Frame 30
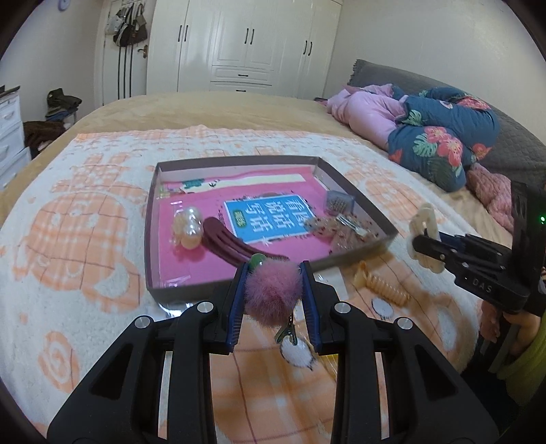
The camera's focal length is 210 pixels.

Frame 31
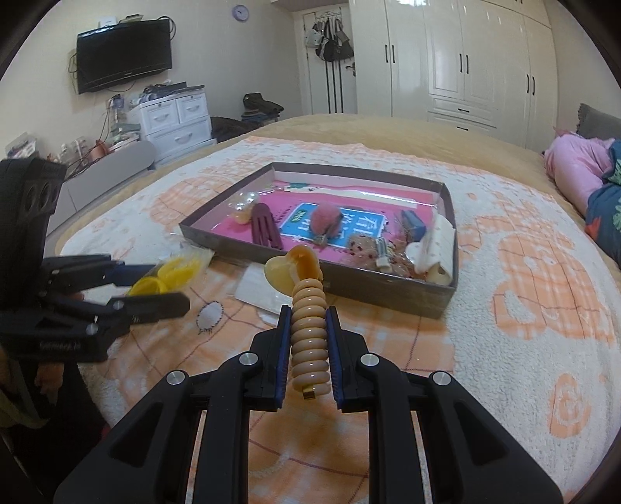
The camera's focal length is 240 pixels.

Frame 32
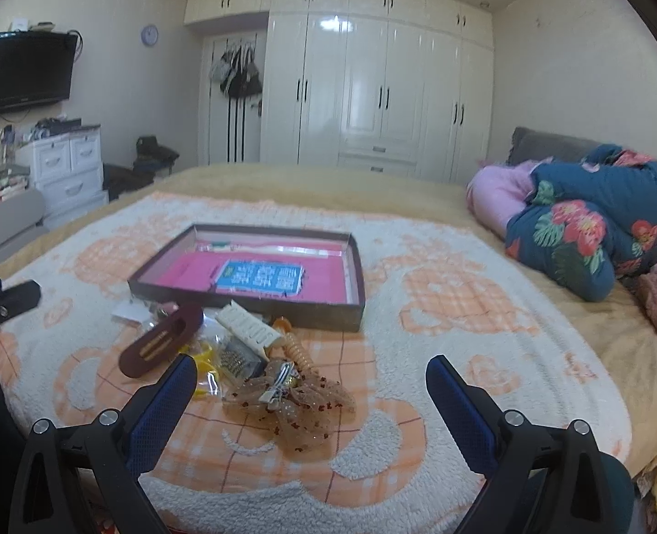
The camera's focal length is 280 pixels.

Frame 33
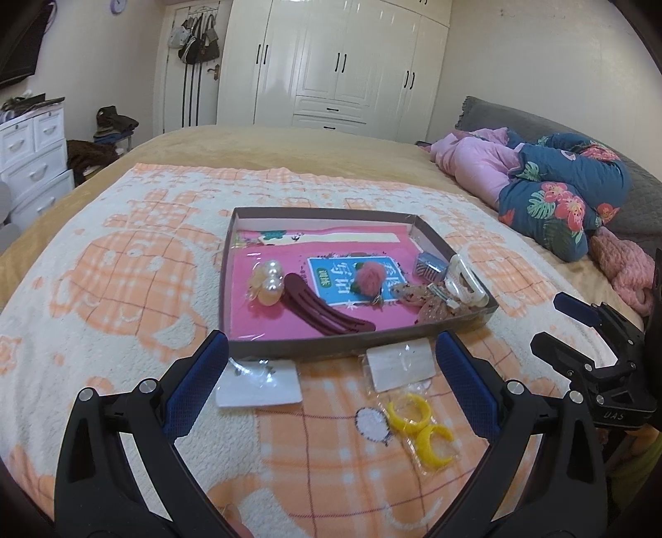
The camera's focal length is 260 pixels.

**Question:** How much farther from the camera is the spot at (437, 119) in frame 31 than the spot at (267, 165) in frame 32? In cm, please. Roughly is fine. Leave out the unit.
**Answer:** 33

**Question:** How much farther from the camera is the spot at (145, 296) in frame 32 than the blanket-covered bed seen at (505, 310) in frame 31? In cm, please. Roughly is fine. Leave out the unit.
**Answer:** 14

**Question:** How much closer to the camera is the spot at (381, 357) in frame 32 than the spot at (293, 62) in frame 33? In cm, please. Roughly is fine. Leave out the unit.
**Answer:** 164

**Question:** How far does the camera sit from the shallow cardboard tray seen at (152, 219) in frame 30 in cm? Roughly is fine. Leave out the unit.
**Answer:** 22

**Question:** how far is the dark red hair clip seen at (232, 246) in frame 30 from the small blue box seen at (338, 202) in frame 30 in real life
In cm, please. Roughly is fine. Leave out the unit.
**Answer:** 17

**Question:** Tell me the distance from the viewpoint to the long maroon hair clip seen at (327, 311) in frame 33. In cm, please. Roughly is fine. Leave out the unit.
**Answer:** 25

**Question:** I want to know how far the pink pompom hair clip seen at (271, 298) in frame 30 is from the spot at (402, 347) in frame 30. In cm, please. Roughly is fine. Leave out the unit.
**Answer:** 7

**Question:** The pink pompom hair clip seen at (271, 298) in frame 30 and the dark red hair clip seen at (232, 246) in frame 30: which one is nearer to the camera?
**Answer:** pink pompom hair clip

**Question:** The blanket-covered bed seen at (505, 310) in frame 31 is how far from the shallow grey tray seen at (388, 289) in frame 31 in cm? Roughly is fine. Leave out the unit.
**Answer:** 12

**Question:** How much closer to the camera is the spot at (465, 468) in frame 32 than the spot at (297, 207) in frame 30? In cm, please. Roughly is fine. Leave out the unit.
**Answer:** 15

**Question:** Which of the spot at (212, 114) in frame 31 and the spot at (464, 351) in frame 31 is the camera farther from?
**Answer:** spot at (212, 114) in frame 31

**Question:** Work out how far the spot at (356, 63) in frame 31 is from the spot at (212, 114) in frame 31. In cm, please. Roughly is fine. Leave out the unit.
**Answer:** 163

